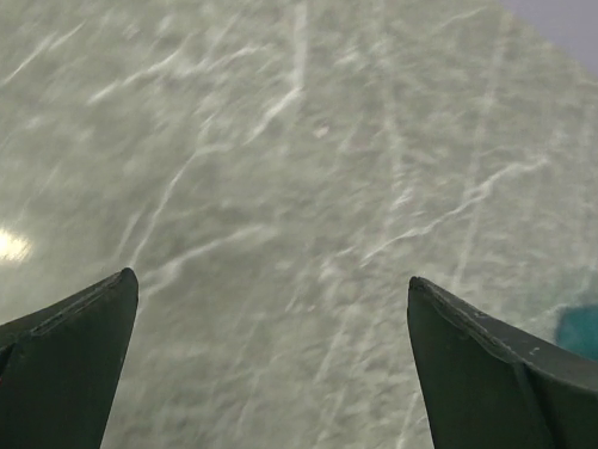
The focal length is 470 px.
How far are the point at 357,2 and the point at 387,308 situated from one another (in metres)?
0.311

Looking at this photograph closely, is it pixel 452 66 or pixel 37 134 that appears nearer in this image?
pixel 37 134

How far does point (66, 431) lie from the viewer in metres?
0.102

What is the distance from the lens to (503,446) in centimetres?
8.3

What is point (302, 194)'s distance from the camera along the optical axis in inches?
15.90

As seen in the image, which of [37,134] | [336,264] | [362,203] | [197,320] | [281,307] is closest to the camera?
[37,134]

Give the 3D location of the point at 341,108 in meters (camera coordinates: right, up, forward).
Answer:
(0.041, 0.110, 0.445)

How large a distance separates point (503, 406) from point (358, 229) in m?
0.349

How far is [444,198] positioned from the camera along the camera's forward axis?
502mm

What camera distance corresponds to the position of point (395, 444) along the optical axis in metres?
0.411

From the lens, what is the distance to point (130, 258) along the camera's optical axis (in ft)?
1.043

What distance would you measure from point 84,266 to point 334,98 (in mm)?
268

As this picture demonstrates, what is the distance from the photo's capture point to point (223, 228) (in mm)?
359

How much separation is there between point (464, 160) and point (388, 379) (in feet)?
0.862

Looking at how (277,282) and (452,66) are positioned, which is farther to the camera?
(452,66)

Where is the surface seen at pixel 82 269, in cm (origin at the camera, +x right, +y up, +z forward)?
(-14.1, -2.9, 30.0)

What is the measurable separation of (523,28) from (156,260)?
60.4 cm

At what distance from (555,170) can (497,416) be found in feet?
2.100

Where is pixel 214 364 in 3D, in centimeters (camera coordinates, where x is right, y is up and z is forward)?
(-6.1, -10.2, 33.6)

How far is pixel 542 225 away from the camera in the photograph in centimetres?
59.4

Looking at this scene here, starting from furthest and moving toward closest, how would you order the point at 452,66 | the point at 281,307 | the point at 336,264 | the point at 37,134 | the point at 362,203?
the point at 452,66 > the point at 362,203 > the point at 336,264 > the point at 281,307 > the point at 37,134

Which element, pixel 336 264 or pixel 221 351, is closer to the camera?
pixel 221 351

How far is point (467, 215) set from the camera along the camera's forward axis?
1.698 ft
